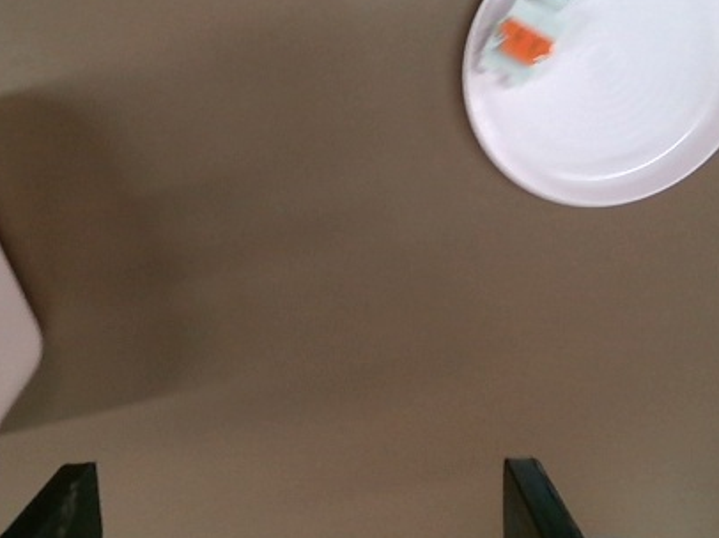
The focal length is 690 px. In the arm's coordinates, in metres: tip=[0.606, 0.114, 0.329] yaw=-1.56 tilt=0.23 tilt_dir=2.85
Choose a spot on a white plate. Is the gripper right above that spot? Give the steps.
White plate: at (645, 87)
Going straight down, the gripper lands at: (360, 153)
Offset right in the image ~ 0.190 m
Offset up in the image ~ 0.047 m
Image right, in the arm's axes = (cos(yaw), sin(yaw)) = (cos(-1.56), sin(-1.56)) = (0.011, -1.000)
Image up, in the arm's axes = (-sin(yaw), cos(yaw)) = (1.000, 0.011)
Move = offset right * image right + offset up * image up = 0.190 * (0.011, -1.000) + 0.047 * (1.000, 0.011) = (0.049, -0.189) m
Target = tip + move = (0.606, 0.114) + (0.049, -0.189) = (0.655, -0.075) m
Length of the move = sqrt(0.049**2 + (-0.189)**2) = 0.195 m
Lined up (within 0.02 m)? 0.195 >= 0.02, so no
